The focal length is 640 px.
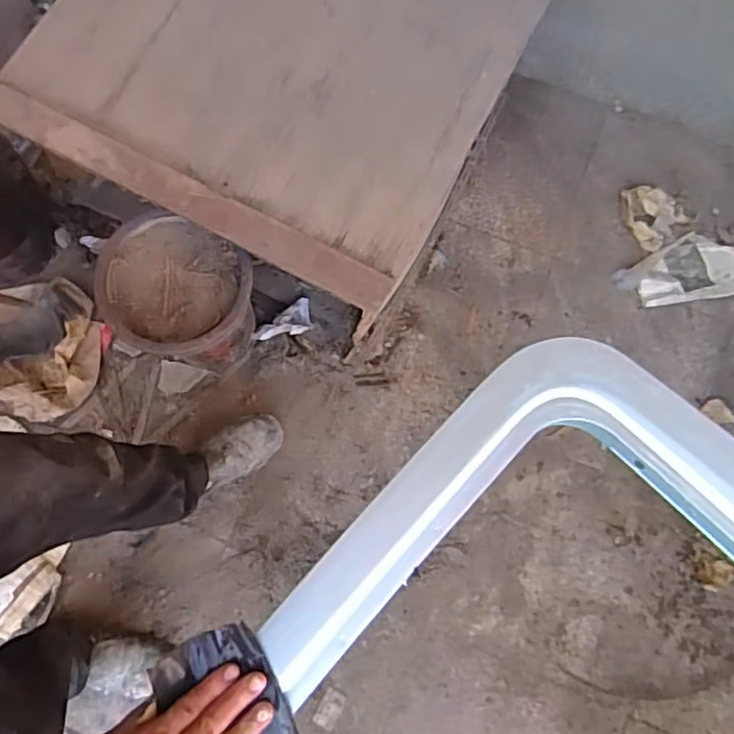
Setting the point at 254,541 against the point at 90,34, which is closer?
the point at 90,34

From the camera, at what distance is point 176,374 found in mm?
1307

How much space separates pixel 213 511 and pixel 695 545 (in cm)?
94.5

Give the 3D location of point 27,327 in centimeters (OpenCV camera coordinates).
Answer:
(-70.9, -8.2, 131.7)

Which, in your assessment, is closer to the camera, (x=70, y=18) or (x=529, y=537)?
(x=70, y=18)

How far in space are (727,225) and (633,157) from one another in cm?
25.3

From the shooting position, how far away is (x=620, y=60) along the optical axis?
55.35 inches

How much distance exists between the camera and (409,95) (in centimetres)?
102.0

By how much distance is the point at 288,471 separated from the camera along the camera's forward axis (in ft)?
4.158

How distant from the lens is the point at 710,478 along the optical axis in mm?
657

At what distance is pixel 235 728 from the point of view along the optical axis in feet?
1.826

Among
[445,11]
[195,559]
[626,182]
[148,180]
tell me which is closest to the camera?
[148,180]

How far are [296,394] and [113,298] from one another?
16.52 inches

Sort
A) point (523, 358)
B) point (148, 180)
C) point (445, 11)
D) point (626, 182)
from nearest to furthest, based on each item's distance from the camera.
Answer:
point (523, 358)
point (148, 180)
point (445, 11)
point (626, 182)

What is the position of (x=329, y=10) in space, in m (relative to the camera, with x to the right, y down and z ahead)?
(-0.060, -0.566, 1.015)

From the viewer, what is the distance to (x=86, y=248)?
1357mm

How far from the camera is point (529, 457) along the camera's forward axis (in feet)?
4.300

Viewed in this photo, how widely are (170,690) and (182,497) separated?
526 millimetres

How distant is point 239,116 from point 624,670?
1.194 m

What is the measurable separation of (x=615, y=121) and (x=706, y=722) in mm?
1246

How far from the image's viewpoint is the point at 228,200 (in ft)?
3.120

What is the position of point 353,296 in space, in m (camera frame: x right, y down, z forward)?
(-0.019, -0.100, 0.913)

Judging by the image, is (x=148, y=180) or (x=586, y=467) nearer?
(x=148, y=180)
